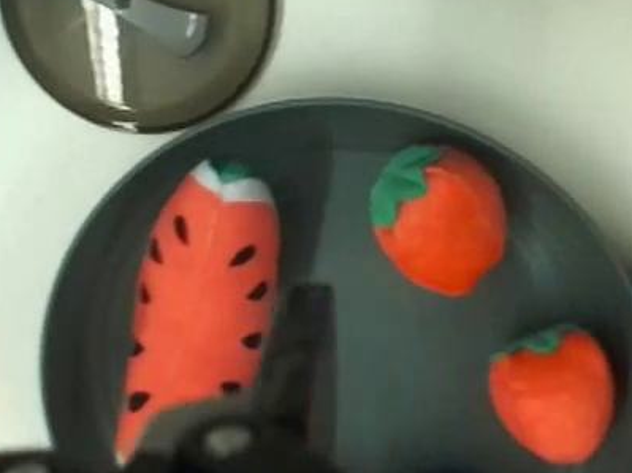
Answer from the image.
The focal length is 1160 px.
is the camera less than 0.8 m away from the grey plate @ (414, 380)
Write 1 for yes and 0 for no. 1
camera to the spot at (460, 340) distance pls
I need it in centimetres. about 47.9 cm
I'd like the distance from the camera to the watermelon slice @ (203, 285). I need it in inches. about 17.1 in
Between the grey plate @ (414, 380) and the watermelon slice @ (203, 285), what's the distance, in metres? about 0.107 m
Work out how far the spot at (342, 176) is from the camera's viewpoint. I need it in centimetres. about 46.7 cm
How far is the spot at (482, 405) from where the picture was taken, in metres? about 0.486 m
